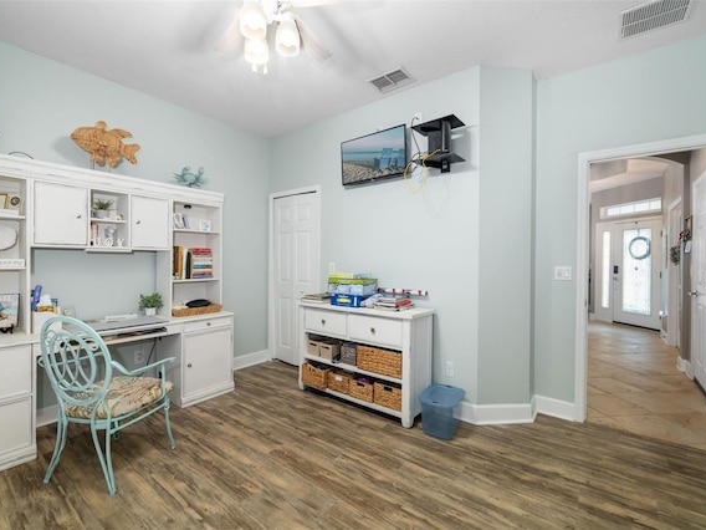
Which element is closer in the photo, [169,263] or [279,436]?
[279,436]

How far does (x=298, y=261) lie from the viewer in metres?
4.08

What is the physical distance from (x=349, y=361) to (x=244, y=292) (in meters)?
1.74

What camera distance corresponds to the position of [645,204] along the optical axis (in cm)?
675

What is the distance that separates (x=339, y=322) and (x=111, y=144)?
238 centimetres

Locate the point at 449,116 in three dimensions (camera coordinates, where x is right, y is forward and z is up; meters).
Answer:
(0.73, 2.60, 1.14)

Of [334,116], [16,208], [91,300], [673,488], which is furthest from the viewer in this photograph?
[334,116]

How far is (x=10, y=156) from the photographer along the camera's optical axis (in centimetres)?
216

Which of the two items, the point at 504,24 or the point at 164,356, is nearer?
the point at 504,24

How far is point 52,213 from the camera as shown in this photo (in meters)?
2.35

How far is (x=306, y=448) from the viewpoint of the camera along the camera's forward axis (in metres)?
2.32

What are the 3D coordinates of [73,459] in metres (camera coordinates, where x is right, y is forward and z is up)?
(-1.81, 2.12, -1.26)

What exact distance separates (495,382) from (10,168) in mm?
3820

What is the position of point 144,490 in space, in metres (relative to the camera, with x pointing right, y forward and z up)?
(-1.18, 1.86, -1.27)

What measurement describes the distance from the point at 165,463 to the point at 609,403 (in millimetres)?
3657

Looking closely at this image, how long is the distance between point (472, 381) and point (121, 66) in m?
3.87

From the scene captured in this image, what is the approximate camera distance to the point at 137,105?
3104 millimetres

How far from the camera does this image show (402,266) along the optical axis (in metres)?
3.19

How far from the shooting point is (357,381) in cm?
292

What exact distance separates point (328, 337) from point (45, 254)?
2.44 meters

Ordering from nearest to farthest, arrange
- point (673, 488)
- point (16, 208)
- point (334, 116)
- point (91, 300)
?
point (673, 488) < point (16, 208) < point (91, 300) < point (334, 116)

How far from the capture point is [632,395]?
3.32 metres
